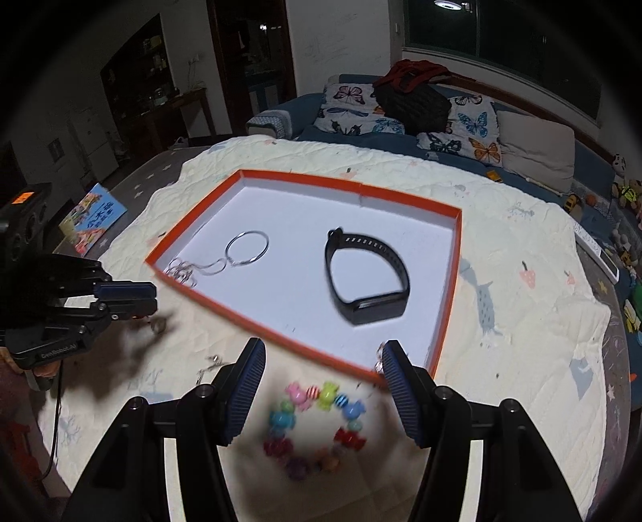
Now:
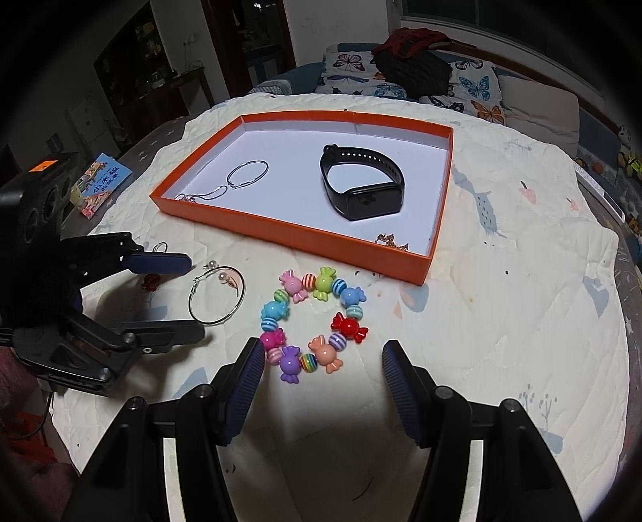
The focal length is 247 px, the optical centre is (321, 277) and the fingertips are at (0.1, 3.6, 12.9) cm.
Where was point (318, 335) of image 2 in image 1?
[322, 447]
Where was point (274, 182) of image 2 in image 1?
[276, 263]
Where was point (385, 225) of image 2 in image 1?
[387, 330]
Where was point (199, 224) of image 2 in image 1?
[198, 304]
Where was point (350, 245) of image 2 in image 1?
[354, 370]
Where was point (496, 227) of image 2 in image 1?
[494, 324]
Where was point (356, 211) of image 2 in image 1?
[360, 317]
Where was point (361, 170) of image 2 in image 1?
[365, 259]
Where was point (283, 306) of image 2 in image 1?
[290, 417]
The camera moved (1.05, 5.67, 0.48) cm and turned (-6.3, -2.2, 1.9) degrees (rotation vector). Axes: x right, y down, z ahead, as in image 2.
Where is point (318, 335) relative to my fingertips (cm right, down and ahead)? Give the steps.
Match in image 1: (322, 447)
Lens distortion: too large to triangulate
Depth by eye ~ 13.6 cm
Right of the camera = (x - centre x) * depth / focal length = (318 - 321) * 13.6 / 247 = -0.2 cm
Down from the camera = (y - centre y) * depth / focal length = (335 - 277) * 13.6 / 247 = 3.2 cm
From the fingertips = (right, down, depth) - fingertips = (-0.2, 3.2, 13.6) - (0.1, 3.6, 12.9) = (-0.3, -0.4, 0.7) cm
Between the fingers? maybe
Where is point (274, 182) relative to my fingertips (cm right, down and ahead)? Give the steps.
Match in image 1: (276, 263)
Lens distortion: too large to triangulate
Depth by eye ~ 23.1 cm
Right of the camera ~ -4.6 cm
Down from the camera ~ -9.5 cm
From the fingertips = (right, down, depth) - fingertips = (-4.6, -9.5, 23.1) - (0.1, 3.6, 12.9) = (-4.7, -13.1, 10.2) cm
Between the fingers? no
